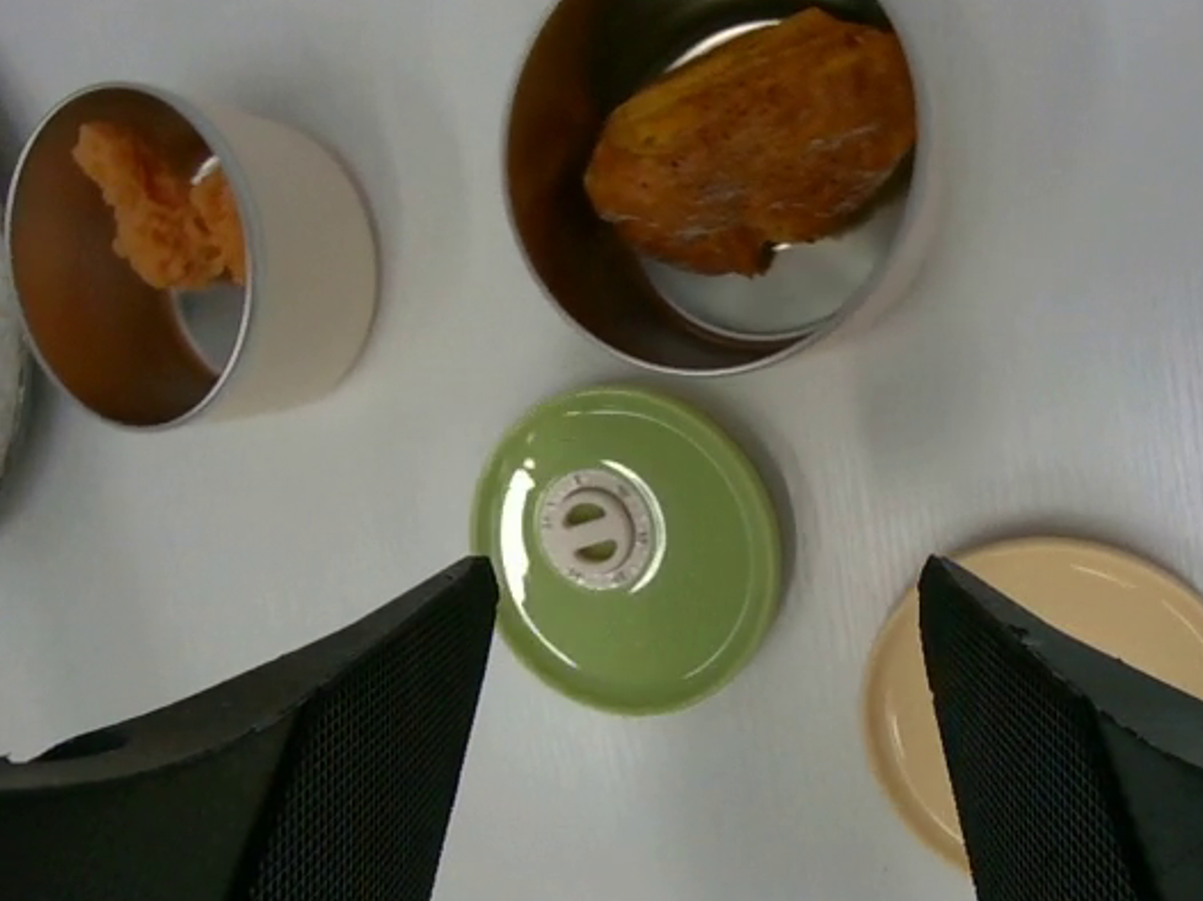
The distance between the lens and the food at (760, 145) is 23 centimeters.
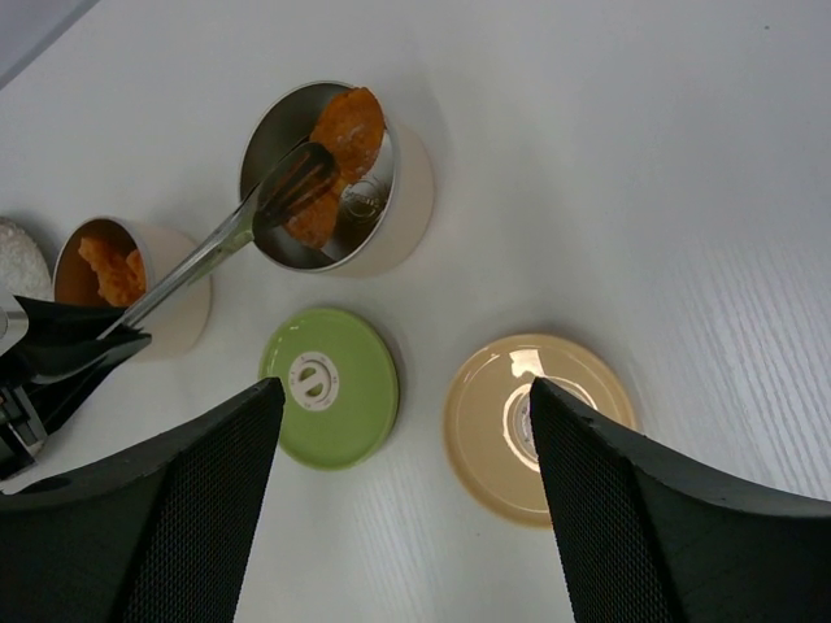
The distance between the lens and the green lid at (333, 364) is 36 centimeters.
